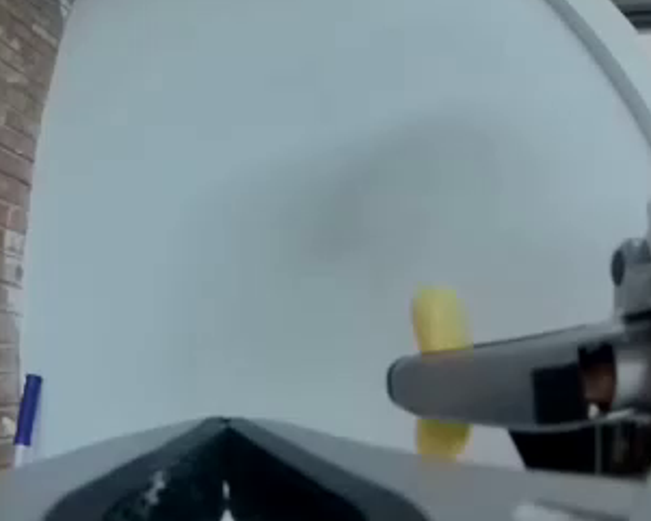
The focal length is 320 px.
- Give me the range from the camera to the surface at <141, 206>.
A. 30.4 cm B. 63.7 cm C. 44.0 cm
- C. 44.0 cm
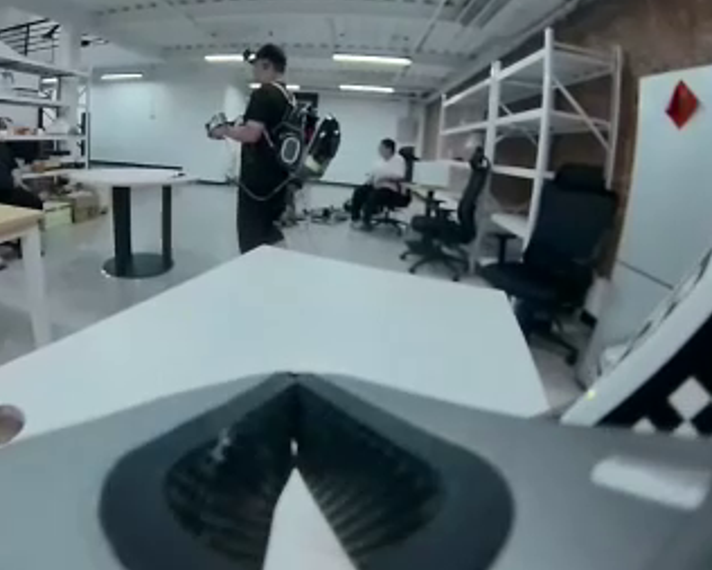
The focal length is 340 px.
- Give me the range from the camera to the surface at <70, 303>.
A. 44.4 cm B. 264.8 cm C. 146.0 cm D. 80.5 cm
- C. 146.0 cm
